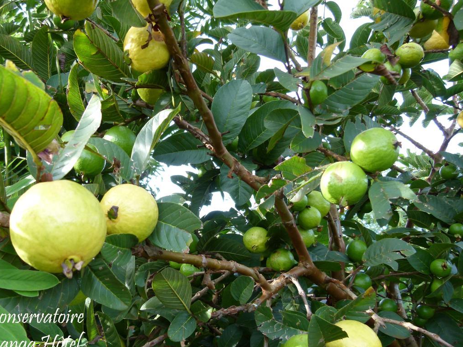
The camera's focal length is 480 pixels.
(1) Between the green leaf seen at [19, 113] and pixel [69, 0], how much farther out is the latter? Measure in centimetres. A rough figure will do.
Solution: Roughly 15 centimetres farther from the camera.
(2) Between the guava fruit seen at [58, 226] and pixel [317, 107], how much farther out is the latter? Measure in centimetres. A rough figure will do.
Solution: Roughly 17 centimetres farther from the camera.
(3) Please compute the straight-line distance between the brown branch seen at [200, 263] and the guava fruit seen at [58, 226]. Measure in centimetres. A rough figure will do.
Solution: Roughly 19 centimetres in a straight line.
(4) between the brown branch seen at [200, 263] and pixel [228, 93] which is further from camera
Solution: It would be pixel [228, 93].
